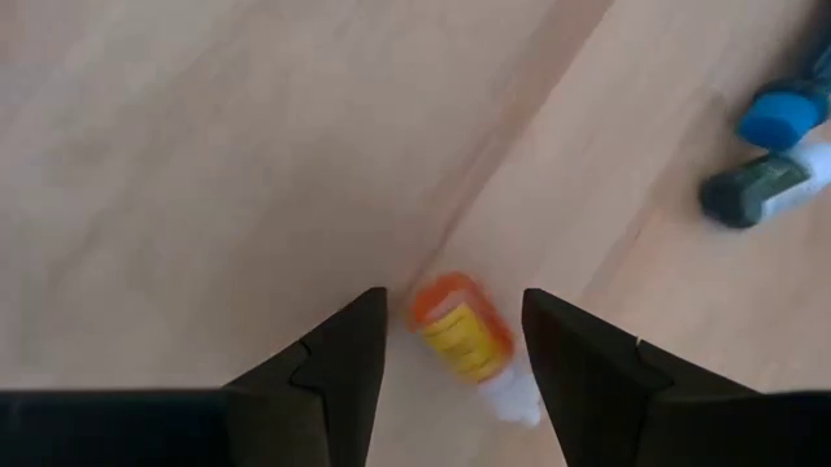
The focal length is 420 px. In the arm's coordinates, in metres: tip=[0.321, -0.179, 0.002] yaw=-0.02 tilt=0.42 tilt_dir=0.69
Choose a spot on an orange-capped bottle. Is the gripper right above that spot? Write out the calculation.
Orange-capped bottle: at (471, 340)
Spot straight below the gripper: (457, 310)
Gap right in the image ≈ -0.002 m
Gap up in the image ≈ -0.004 m
Image right, in the arm's axes = (cos(yaw), sin(yaw)) = (cos(-0.02), sin(-0.02)) = (1.000, -0.020)
Image up, in the arm's axes = (-sin(yaw), cos(yaw)) = (0.020, 1.000)
Move = gap right × image right + gap up × image up = -0.002 × (1.000, -0.020) + (-0.004) × (0.020, 1.000) = (-0.002, -0.004) m
Target = tip + move = (0.321, -0.179) + (-0.002, -0.004) = (0.319, -0.183) m
Length of the move = √((-0.002)² + (-0.004)²) = 0.004 m
Lined up (within 0.02 m)? 0.004 < 0.02, so yes
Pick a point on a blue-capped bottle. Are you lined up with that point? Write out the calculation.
Blue-capped bottle: at (783, 109)
Spot straight below the gripper: (457, 310)
Gap right in the image ≈ 0.096 m
Gap up in the image ≈ 0.056 m
Image right, in the arm's axes = (cos(yaw), sin(yaw)) = (cos(-0.02), sin(-0.02)) = (1.000, -0.020)
Image up, in the arm's axes = (-sin(yaw), cos(yaw)) = (0.020, 1.000)
Move = gap right × image right + gap up × image up = 0.096 × (1.000, -0.020) + 0.056 × (0.020, 1.000) = (0.097, 0.054) m
Target = tip + move = (0.321, -0.179) + (0.097, 0.054) = (0.418, -0.125) m
Length of the move = √(0.097² + 0.054²) = 0.111 m
Lined up (within 0.02 m)? 0.111 ≥ 0.02, so no
